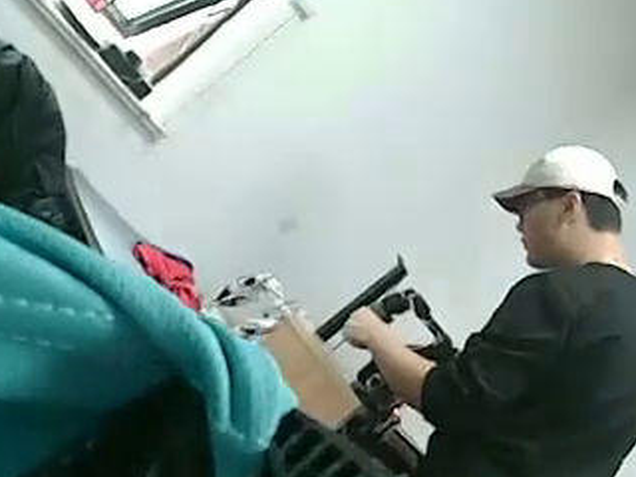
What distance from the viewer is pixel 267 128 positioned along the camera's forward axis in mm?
3096

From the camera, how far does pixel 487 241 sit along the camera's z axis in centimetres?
349.0

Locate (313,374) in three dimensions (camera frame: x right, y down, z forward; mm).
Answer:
(-10, 285, 1864)

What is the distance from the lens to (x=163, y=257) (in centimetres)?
240.9

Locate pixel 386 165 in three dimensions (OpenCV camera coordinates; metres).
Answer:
(0.248, -0.262, 3.273)

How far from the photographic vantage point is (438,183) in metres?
3.36

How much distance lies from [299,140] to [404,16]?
1.774 feet

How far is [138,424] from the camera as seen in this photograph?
0.382 feet

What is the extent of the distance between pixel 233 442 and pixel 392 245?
3.28 meters

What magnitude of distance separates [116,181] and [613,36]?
1842mm

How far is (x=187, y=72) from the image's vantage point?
2960 millimetres

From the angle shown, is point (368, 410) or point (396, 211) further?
point (396, 211)

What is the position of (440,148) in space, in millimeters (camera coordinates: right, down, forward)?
(444, -329, 3307)

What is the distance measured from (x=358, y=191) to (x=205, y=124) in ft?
2.04

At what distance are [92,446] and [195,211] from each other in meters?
3.05

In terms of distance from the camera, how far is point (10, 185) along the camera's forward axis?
86.17 inches

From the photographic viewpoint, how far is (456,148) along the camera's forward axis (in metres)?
3.33

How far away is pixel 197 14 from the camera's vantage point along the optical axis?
2936mm

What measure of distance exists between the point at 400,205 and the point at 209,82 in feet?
2.81
